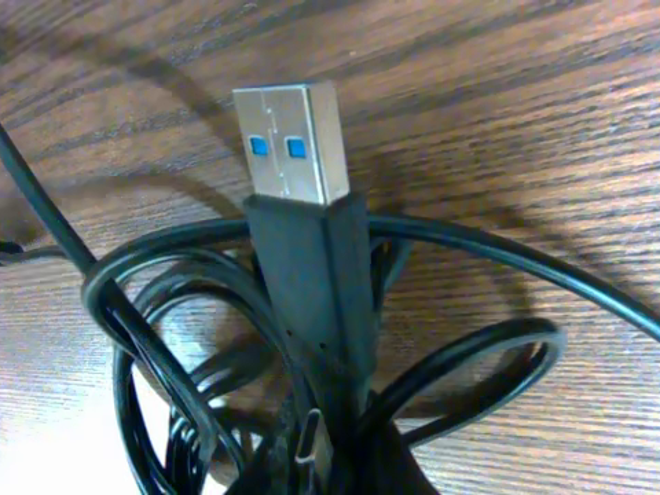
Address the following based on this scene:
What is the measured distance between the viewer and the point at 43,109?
121mm

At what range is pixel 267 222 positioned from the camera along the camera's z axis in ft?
0.247

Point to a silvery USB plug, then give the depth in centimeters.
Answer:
(293,138), 6.8 centimeters

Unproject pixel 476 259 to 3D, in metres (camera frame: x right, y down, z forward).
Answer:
(0.027, 0.002, 0.081)

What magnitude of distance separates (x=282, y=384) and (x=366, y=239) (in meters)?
0.057

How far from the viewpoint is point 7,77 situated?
123mm

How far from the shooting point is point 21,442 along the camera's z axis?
209mm

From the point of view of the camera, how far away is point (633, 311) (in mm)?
70

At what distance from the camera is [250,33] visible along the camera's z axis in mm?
86

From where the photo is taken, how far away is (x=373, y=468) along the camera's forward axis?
0.066 metres

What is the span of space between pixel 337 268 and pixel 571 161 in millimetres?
41

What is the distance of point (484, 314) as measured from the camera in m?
0.084

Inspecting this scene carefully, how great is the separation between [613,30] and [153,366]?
0.111 meters

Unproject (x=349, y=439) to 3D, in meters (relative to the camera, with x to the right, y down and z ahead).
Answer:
(0.004, 0.035, 0.081)

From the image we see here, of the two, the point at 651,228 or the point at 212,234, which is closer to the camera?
the point at 651,228

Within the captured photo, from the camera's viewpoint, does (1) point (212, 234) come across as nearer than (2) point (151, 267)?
Yes

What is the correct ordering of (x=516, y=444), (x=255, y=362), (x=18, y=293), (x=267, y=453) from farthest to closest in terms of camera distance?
1. (x=18, y=293)
2. (x=255, y=362)
3. (x=516, y=444)
4. (x=267, y=453)
